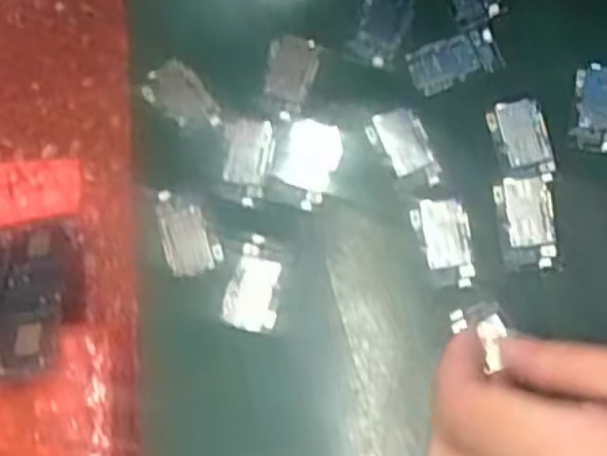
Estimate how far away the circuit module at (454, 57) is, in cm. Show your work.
Edge pixels: (410, 78), (495, 44)
True span ≈ 3.9 cm
Span in pixels = √((495 - 410)² + (78 - 44)²) = 92 px
Focal length ≈ 820 px
Depth = focal length × true span / span in pixels = 820 × 3.9 / 92 = 34.8 cm
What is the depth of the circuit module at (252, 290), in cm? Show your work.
Edge pixels: (259, 236), (244, 332)
True span ≈ 3.8 cm
Span in pixels = √((259 - 244)² + (332 - 236)²) = 97 px
Depth = focal length × true span / span in pixels = 820 × 3.8 / 97 = 32.1 cm
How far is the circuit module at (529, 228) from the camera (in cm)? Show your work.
Edge pixels: (525, 176), (532, 267)
True span ≈ 3.7 cm
Span in pixels = √((532 - 525)² + (267 - 176)²) = 91 px
Depth = focal length × true span / span in pixels = 820 × 3.7 / 91 = 33.3 cm
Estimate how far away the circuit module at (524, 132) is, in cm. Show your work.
Edge pixels: (511, 101), (529, 174)
True span ≈ 3.1 cm
Span in pixels = √((529 - 511)² + (174 - 101)²) = 75 px
Depth = focal length × true span / span in pixels = 820 × 3.1 / 75 = 33.9 cm
